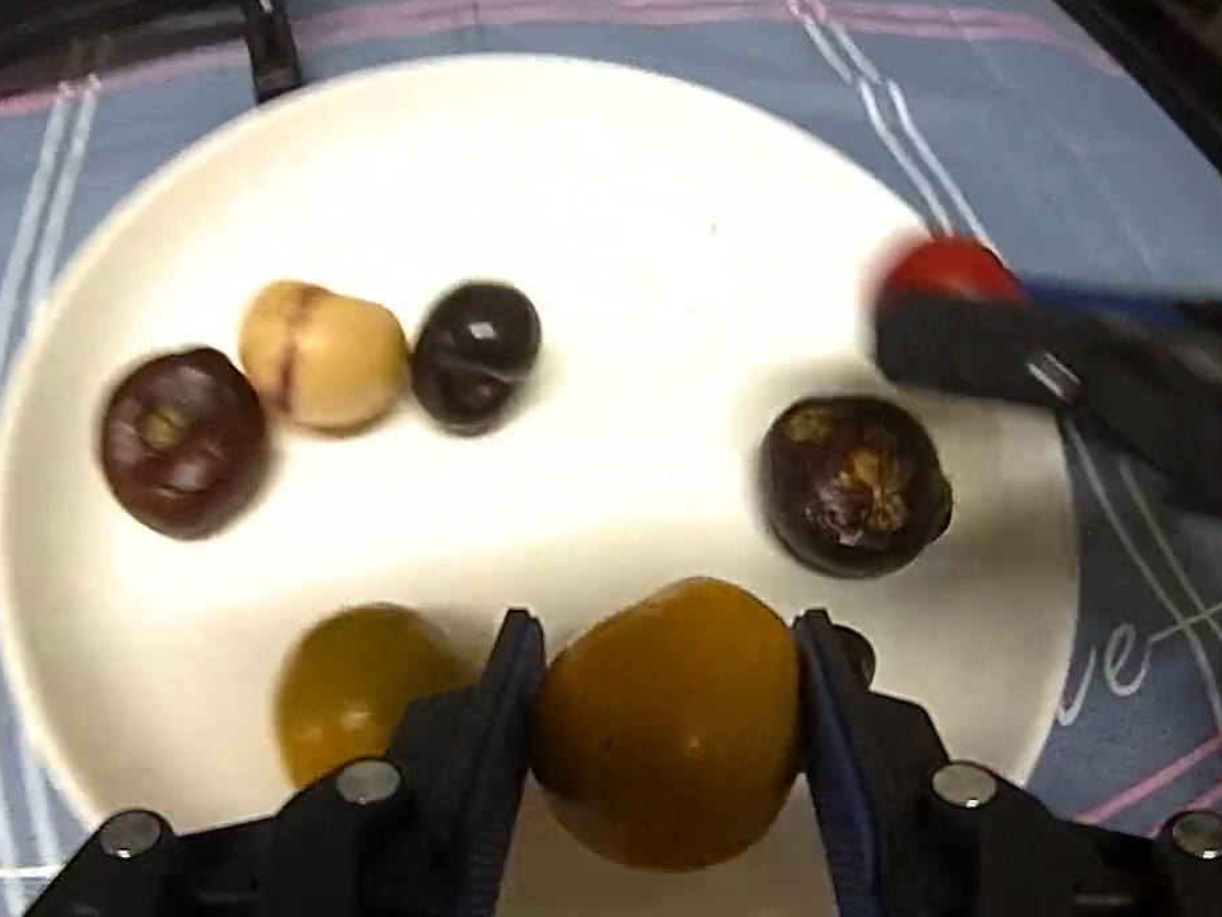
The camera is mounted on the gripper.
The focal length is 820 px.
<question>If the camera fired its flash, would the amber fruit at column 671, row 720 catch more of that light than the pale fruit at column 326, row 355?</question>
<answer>yes</answer>
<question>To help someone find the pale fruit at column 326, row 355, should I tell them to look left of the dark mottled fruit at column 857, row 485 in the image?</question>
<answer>yes</answer>
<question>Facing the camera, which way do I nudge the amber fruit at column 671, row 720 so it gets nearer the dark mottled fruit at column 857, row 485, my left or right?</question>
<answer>left</answer>
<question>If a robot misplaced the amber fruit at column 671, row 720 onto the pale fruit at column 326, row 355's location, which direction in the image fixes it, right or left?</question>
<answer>right</answer>
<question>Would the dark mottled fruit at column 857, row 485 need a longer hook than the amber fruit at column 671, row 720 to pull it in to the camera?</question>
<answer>yes</answer>
